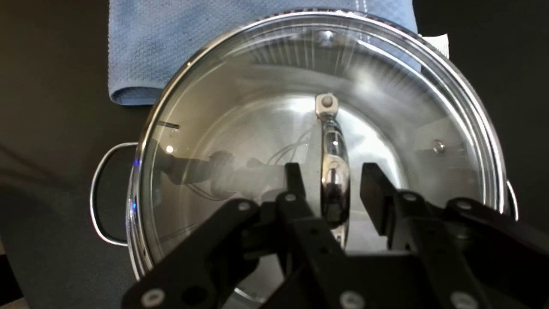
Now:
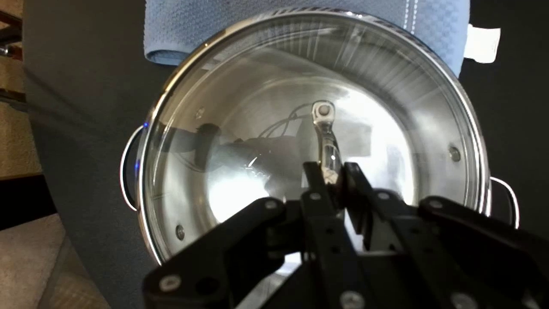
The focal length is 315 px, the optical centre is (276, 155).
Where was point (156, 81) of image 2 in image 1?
[126, 123]
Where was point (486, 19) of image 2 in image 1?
[432, 28]
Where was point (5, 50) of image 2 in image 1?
out of view
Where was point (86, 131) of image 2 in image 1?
[50, 183]
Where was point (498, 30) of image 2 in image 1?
[445, 35]
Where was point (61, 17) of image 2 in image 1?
[21, 73]
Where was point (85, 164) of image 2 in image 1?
[50, 220]
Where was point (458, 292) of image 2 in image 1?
on the gripper
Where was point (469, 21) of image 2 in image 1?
[417, 31]
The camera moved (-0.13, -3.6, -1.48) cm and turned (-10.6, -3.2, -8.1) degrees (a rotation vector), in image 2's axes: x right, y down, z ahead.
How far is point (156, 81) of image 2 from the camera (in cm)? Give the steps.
Match in image 1: (126, 123)
Lens distortion: small
Corrected for the turn = (126, 123) rotated by (10.6, 3.2, 8.1) degrees = (151, 44)
Disparity in y = 44 - 81 = -37 px
Pixels from centre = 44 - 155 = -111 px
Depth = (focal length × move down - pixels from centre × move ahead) / disparity = (315 × (-3.6) - (-111) × (-1.48)) / (-37) = (-1134 - 164.28) / (-37) = -1298.28 / (-37) = 35.1 cm
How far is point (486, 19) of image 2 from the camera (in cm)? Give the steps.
Match in image 1: (432, 28)
Lens distortion: small
Corrected for the turn = (432, 28) rotated by (10.6, 3.2, 8.1) degrees = (494, -23)
Disparity in y = -23 - 19 = -42 px
Pixels from centre = -23 - 155 = -178 px
Depth = (focal length × move down - pixels from centre × move ahead) / disparity = (315 × (-3.6) - (-178) × (-1.48)) / (-42) = (-1134 - 263.44) / (-42) = -1397.44 / (-42) = 33.3 cm
